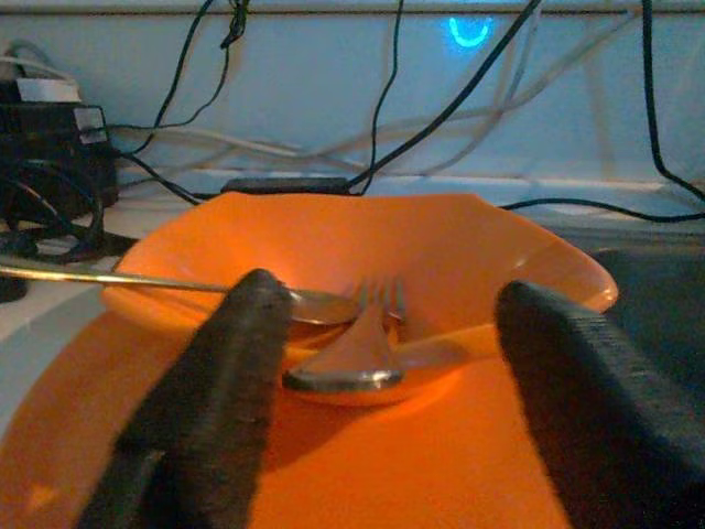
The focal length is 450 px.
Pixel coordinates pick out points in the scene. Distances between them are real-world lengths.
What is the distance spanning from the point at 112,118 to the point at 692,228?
2.063ft

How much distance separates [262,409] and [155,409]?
0.020 m

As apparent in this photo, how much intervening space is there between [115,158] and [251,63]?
18.0 centimetres

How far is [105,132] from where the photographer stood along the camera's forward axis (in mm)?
473

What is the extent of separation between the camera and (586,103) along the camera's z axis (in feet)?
1.430

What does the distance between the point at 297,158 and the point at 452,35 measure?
0.198 m

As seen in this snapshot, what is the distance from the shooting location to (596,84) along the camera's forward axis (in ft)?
1.402

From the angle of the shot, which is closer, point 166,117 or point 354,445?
point 354,445

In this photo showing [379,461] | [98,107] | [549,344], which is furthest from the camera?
[98,107]

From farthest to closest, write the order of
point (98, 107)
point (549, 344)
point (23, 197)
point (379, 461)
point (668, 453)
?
point (98, 107) > point (23, 197) > point (379, 461) > point (549, 344) > point (668, 453)

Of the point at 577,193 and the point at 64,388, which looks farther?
the point at 577,193

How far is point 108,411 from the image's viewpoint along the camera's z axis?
0.538 ft

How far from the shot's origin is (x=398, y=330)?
22.1cm

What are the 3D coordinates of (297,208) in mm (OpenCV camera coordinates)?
(-33, -35, 265)

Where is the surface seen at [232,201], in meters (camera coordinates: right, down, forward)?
(-0.069, -0.038, 0.255)

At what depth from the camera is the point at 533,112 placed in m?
0.446

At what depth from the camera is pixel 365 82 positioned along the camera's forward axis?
0.447 metres

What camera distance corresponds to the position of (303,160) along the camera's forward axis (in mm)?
485

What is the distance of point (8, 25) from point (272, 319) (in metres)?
0.599

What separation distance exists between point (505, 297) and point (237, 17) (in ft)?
1.266

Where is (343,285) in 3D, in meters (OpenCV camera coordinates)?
(-0.006, 0.011, 0.251)

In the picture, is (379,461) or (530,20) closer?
(379,461)

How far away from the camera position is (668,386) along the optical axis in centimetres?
6.1
